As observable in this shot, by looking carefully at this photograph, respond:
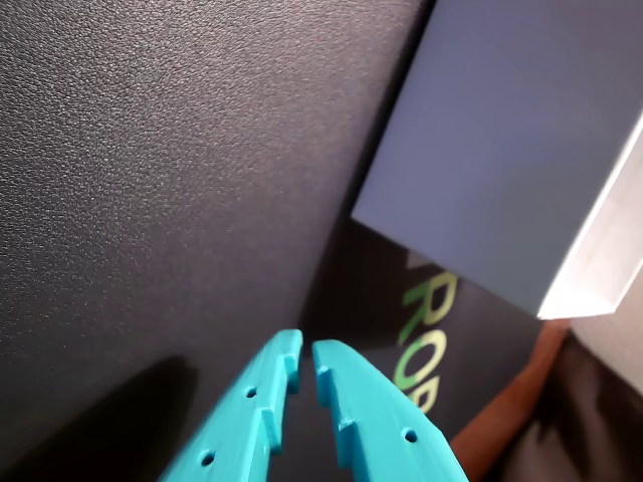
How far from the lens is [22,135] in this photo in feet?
0.249

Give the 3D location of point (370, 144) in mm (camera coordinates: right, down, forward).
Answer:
(29, -46, 133)

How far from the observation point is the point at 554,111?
0.329 ft

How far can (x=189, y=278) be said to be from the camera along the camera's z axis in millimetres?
110

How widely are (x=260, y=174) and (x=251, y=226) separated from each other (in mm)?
17

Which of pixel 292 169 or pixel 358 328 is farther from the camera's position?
pixel 358 328

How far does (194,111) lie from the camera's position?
0.094 metres

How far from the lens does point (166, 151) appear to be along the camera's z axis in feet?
0.306

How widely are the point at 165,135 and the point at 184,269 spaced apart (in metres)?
0.039

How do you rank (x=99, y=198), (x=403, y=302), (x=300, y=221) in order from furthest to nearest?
1. (x=403, y=302)
2. (x=300, y=221)
3. (x=99, y=198)

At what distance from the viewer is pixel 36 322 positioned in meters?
0.090

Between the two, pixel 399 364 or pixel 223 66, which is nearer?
pixel 223 66

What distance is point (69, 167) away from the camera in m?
0.083

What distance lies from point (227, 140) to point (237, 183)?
13 mm

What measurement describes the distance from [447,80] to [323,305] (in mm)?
95

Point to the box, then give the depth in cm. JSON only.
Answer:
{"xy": [502, 151], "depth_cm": 10.9}

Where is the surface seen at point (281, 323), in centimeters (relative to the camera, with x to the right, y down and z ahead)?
(-0.5, 2.4, 14.0)

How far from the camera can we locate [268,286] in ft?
0.424
